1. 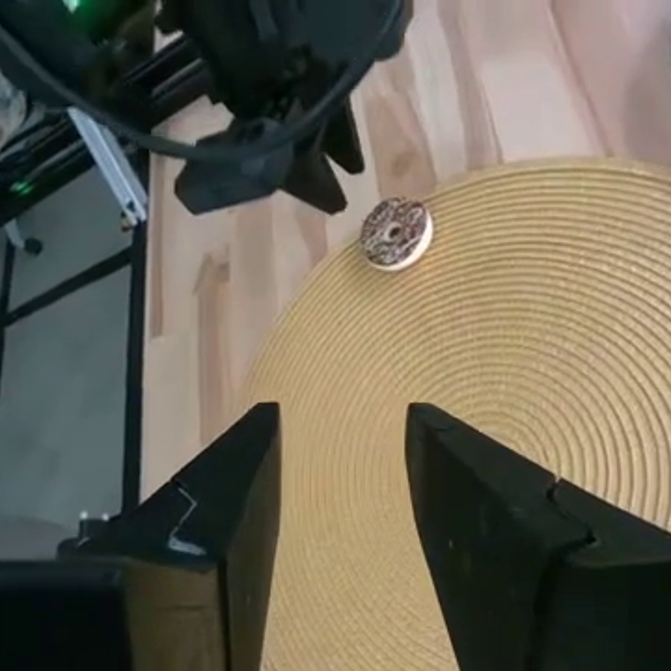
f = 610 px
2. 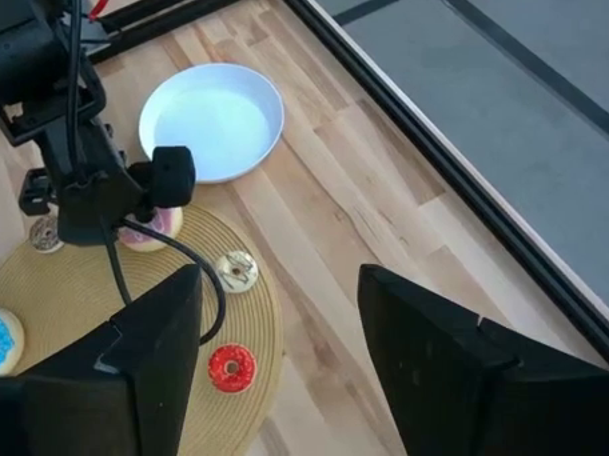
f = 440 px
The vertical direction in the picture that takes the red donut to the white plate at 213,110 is up.
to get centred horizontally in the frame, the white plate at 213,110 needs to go right.
